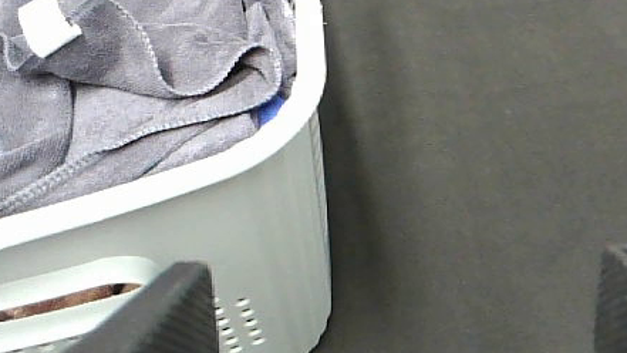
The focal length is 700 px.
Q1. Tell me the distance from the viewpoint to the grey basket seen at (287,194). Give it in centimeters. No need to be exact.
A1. 25 cm

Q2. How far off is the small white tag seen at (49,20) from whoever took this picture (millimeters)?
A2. 370 mm

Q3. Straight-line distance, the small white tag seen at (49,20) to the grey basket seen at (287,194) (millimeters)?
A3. 201 mm

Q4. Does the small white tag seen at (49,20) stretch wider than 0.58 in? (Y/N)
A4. Y

